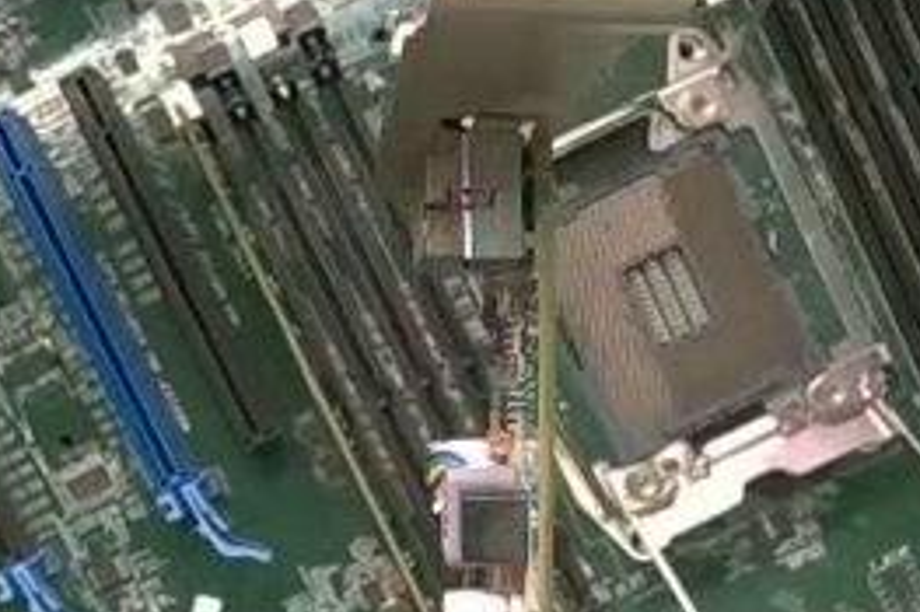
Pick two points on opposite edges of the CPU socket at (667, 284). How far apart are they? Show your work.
Actual size ≈ 6.8 cm
Edge pixels: (612, 134), (719, 423)
Apparent size = √((719 - 612)² + (423 - 134)²) = 308 px
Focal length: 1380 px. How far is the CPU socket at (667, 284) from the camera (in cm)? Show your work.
Depth = focal length · actual size / apparent size = 1380 · 6.8 / 308 = 30.5 cm
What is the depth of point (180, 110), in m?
0.277
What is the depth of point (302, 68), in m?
0.300
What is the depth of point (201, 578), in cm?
31.2
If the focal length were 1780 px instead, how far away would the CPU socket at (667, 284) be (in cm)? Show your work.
Depth = focal length · actual size / apparent size = 1780 · 6.8 / 308 = 39.3 cm
